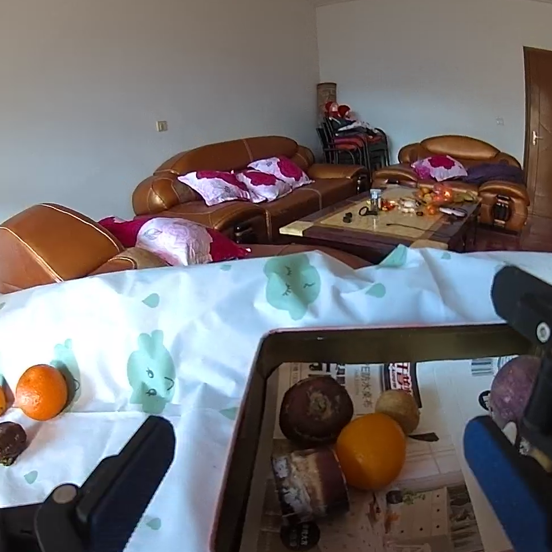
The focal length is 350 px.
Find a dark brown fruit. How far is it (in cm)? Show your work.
Location: (316, 411)
Edges: (289, 441), (338, 383)
Size in pixels = √((338 − 289)² + (441 − 383)²) = 76 px
Physical size ≈ 4.3 cm
Depth = focal length × physical size ÷ size in pixels = 350 × 4.3 ÷ 76 = 19.8 cm
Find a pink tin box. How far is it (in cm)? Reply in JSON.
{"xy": [242, 442], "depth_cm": 15.7}
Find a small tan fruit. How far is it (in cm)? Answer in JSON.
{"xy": [397, 410], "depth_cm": 18.5}
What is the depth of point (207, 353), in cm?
24.0
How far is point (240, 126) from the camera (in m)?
3.022
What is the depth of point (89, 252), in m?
0.954
